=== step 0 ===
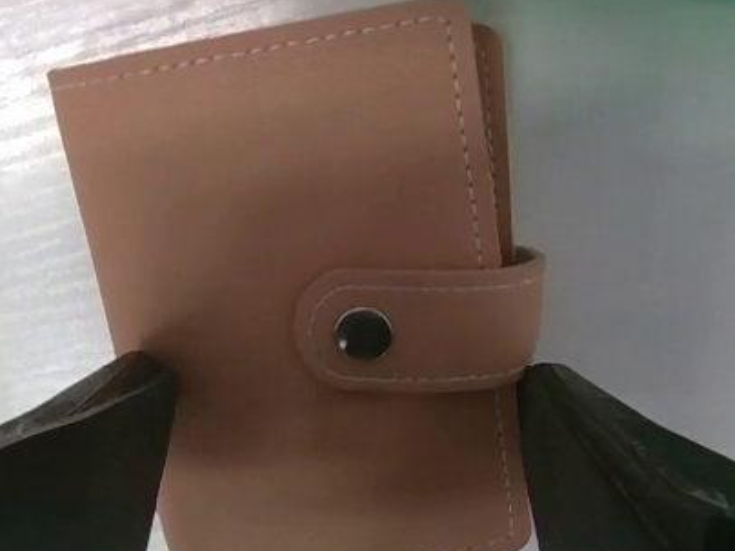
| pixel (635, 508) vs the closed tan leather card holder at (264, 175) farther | The closed tan leather card holder at (264, 175) |
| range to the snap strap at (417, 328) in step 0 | 13.4 cm |
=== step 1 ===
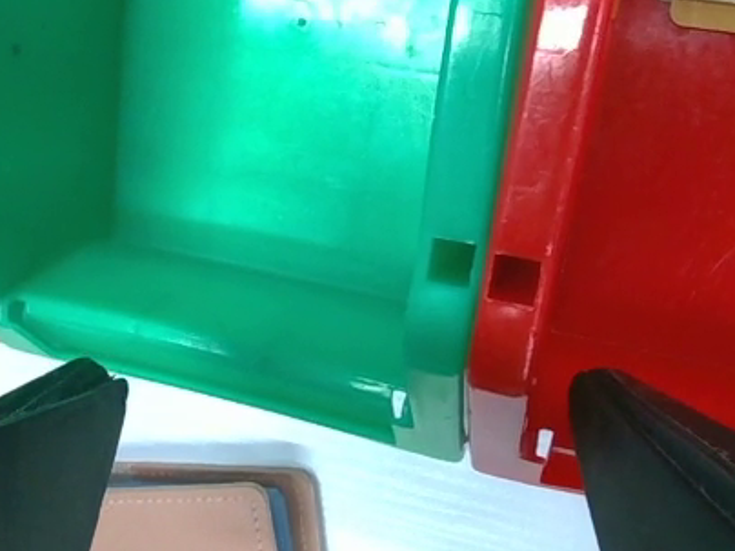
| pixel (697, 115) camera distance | 17.4 cm |
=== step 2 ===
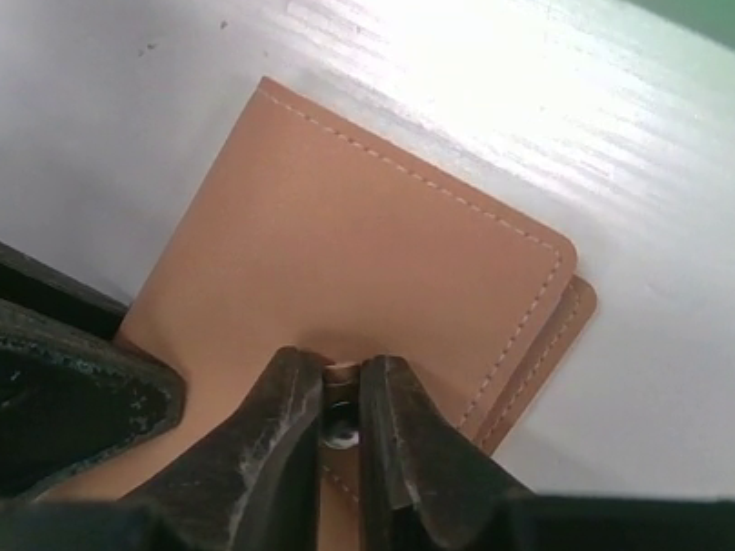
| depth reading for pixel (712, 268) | 15.7 cm |
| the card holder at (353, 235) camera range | 15.1 cm |
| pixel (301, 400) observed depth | 11.6 cm |
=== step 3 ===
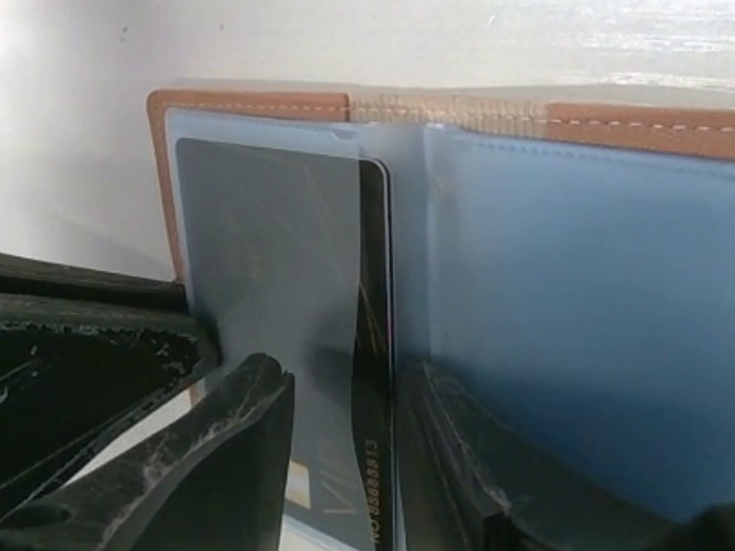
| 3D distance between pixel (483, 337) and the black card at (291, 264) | 4.5 cm |
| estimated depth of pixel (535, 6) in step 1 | 10.6 cm |
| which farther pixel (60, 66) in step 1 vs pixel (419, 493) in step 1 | Pixel (419, 493) in step 1 |
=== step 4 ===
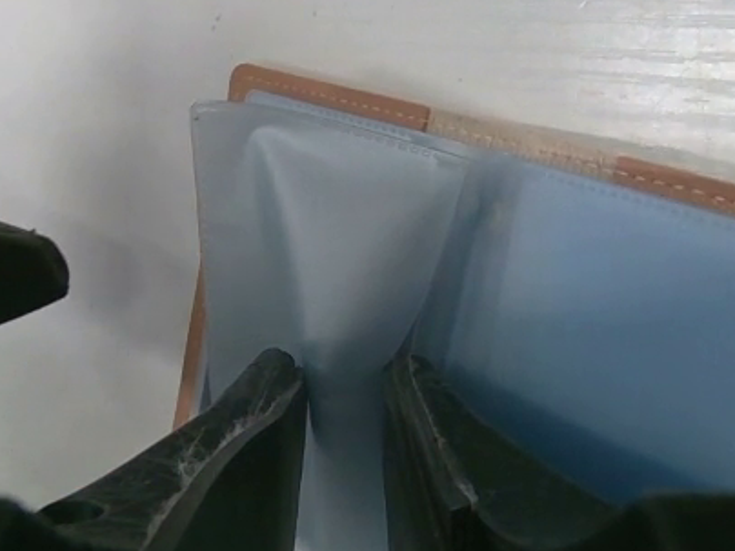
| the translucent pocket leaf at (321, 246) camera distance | 15.4 cm |
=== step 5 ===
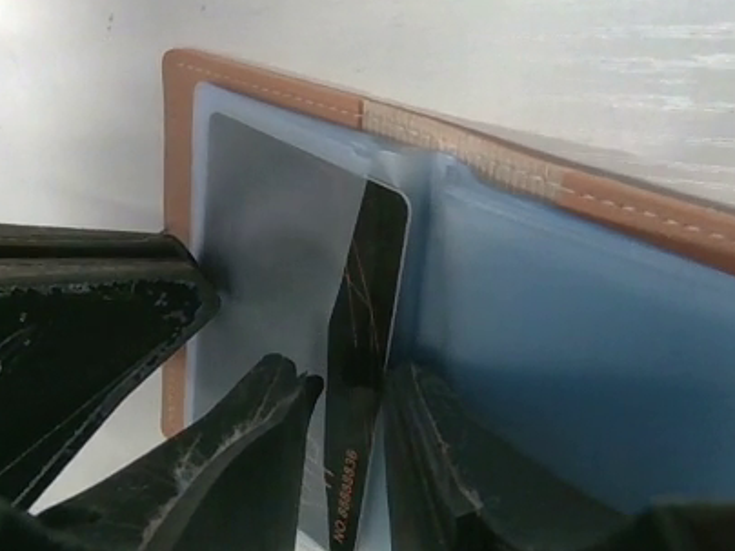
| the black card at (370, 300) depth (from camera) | 14.6 cm |
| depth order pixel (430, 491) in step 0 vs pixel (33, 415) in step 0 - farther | Pixel (430, 491) in step 0 |
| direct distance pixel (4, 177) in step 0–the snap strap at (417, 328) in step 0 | 8.5 cm |
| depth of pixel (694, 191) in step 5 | 10.9 cm |
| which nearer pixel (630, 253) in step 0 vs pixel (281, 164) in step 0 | Pixel (281, 164) in step 0 |
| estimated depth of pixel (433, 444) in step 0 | 14.4 cm |
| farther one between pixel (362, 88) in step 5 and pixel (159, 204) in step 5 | Pixel (159, 204) in step 5 |
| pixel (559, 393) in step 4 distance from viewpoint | 13.3 cm |
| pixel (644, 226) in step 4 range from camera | 12.3 cm |
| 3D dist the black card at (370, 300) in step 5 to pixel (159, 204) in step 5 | 7.8 cm |
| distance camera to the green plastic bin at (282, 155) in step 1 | 20.0 cm |
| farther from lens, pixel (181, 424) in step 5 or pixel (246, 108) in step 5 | Pixel (181, 424) in step 5 |
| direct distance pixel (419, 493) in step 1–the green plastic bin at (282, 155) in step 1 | 9.8 cm |
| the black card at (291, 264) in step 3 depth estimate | 16.1 cm |
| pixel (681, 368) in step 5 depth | 11.2 cm |
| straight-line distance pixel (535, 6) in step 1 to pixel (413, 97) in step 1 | 8.3 cm |
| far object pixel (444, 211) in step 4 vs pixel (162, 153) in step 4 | Pixel (162, 153) in step 4 |
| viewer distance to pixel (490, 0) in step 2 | 16.1 cm |
